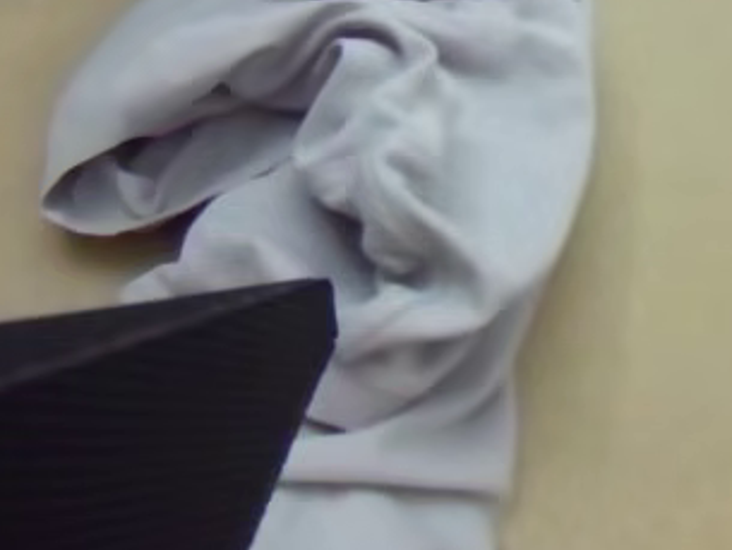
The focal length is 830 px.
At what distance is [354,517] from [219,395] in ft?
0.66

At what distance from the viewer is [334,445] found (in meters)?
0.29

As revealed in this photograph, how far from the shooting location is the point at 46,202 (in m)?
0.30

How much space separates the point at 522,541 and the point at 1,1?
34.3cm

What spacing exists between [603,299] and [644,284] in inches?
0.83

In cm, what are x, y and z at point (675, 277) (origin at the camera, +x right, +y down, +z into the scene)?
(13.0, 0.3, 33.3)

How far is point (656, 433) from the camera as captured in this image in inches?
11.72

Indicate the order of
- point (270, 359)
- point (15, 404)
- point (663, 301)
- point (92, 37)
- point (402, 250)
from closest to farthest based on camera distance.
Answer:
point (15, 404), point (270, 359), point (402, 250), point (663, 301), point (92, 37)

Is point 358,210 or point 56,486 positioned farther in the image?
point 358,210

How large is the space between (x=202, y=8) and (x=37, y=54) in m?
0.09

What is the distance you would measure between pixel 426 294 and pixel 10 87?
22.5 cm

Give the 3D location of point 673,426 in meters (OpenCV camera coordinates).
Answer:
(0.114, 0.062, 0.299)

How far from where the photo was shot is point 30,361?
6.5 centimetres

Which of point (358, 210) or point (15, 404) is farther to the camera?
point (358, 210)

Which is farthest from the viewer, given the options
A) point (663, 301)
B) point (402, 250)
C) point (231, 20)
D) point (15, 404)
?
point (663, 301)

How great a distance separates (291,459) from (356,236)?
0.267 ft

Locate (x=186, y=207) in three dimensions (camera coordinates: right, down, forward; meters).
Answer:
(-0.069, -0.023, 0.310)

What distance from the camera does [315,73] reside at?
0.30 m

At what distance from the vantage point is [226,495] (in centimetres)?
9.3

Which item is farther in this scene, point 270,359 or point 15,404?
point 270,359

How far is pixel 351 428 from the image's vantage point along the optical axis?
29.1 cm

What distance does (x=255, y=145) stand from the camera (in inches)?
12.44

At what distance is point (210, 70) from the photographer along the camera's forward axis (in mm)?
290
